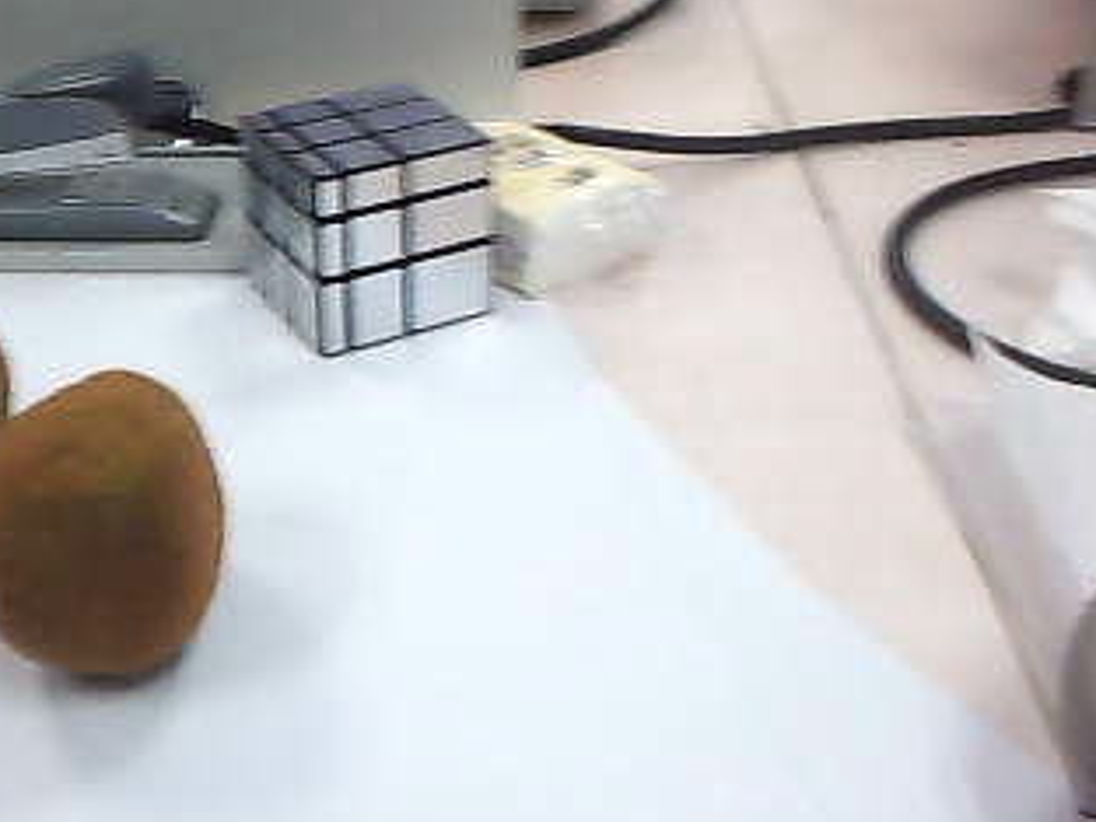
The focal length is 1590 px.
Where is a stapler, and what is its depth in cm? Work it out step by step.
Location: (36, 159)
Opposite edges: (9, 86), (16, 240)
Span in the image = sqrt((16 - 9)^2 + (240 - 86)^2) = 154 px
Actual span ≈ 5.1 cm
Depth = focal length * actual span / span in the image = 1590 * 5.1 / 154 = 52.7 cm
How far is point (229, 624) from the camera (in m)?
0.357
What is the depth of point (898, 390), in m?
0.434
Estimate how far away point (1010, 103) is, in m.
0.612
